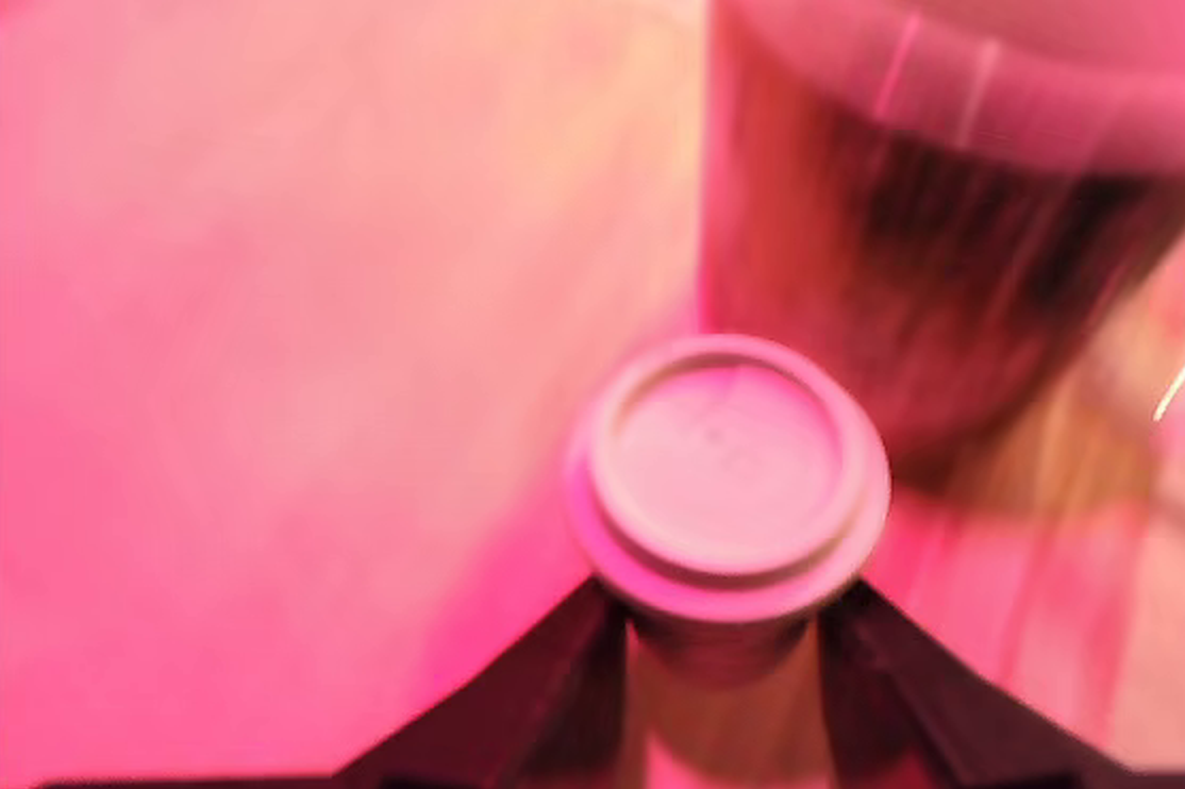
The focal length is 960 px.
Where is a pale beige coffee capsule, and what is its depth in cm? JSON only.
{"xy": [726, 468], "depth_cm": 9.5}
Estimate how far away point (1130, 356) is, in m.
0.185
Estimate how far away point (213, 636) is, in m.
0.143
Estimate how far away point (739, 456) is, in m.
0.096
